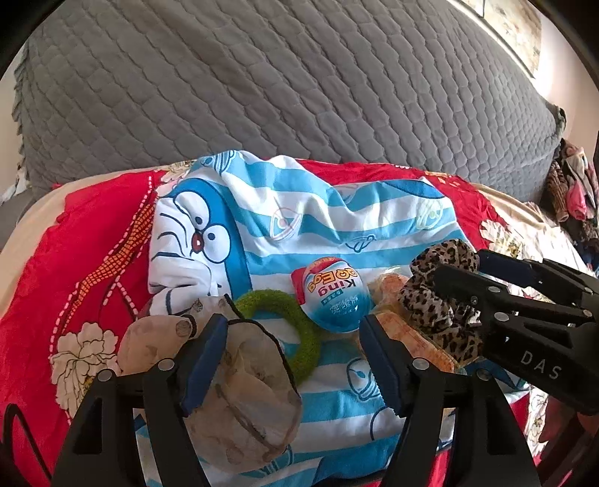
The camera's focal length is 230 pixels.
Would the toy egg be narrow enough to fit between fingers spread 3 centimeters apart? (yes/no)

no

Depth relative to the camera, the grey quilted cover at (300,82) vs the toy egg: closer or farther?

farther

Looking from the grey quilted cover at (300,82) in the image, is the toy egg up or down?

down

